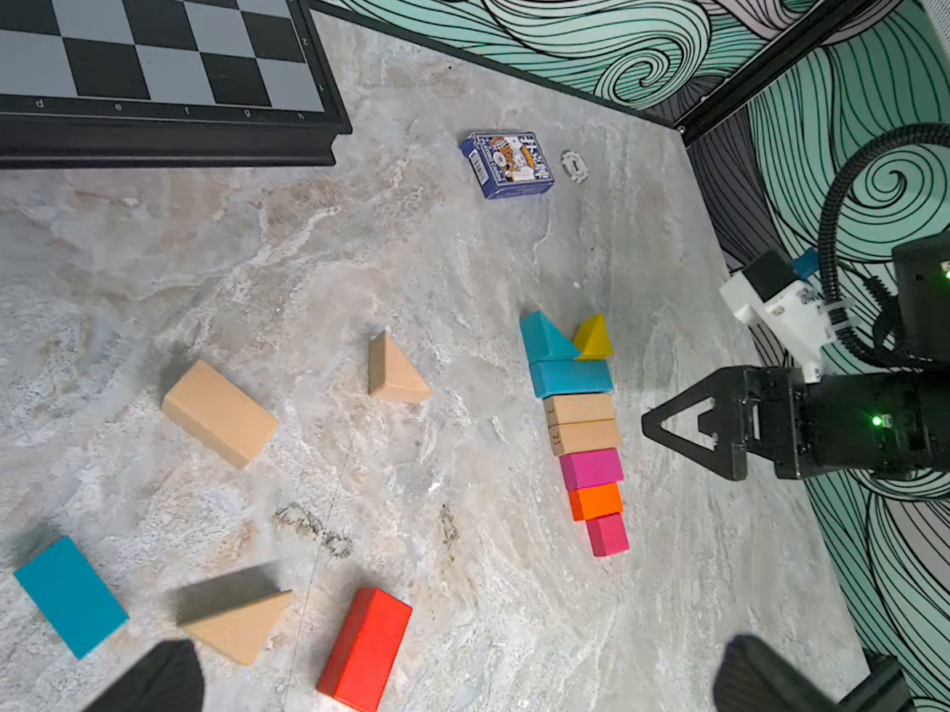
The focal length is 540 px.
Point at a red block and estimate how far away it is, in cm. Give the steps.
Pixel: (365, 647)
Edges: (338, 638), (394, 661)
Apparent size = sqrt((394 - 338)^2 + (661 - 638)^2) = 61 px
Physical size: about 3.6 cm
Depth = focal length * physical size / apparent size = 540 * 3.6 / 61 = 31.9 cm
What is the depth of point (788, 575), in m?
0.59
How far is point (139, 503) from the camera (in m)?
0.30
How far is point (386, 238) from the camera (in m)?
0.45
